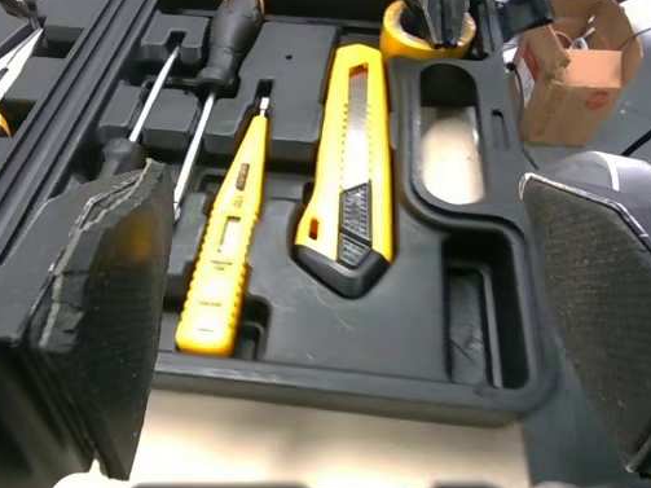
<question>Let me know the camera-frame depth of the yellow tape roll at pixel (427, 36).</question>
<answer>0.241 m.</answer>
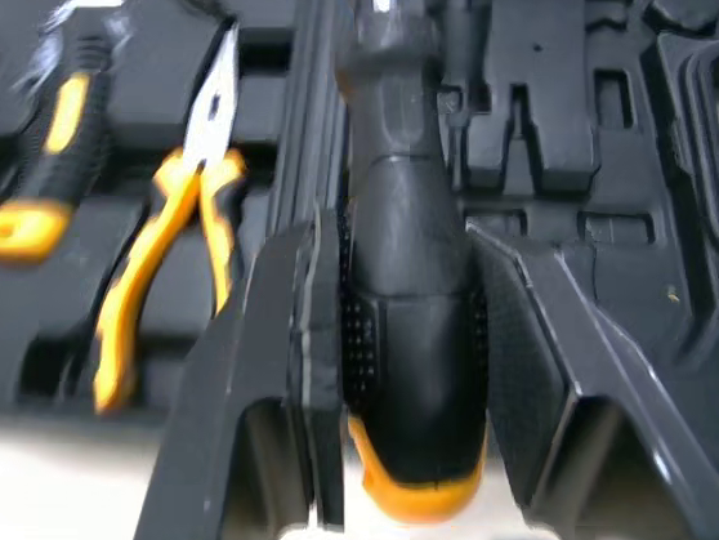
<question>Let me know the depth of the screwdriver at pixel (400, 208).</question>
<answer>0.082 m.</answer>
